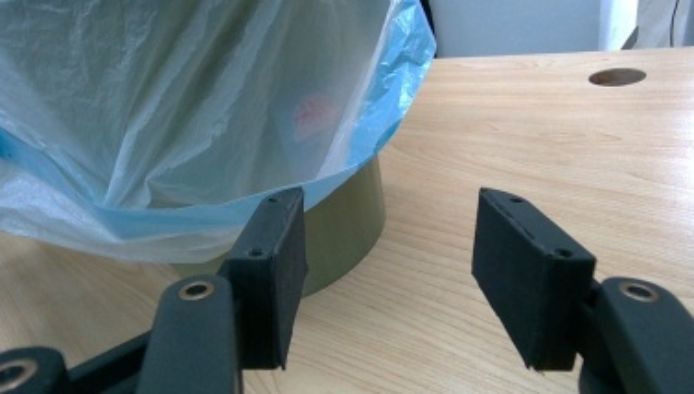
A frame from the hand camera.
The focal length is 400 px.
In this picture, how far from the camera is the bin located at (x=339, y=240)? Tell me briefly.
252 millimeters, roughly.
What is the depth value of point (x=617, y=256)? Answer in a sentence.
The depth is 213 millimeters.
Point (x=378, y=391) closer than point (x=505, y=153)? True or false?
true
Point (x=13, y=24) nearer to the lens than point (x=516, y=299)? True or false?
false
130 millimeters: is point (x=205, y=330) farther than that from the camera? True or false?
false
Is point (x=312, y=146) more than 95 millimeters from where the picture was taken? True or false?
true
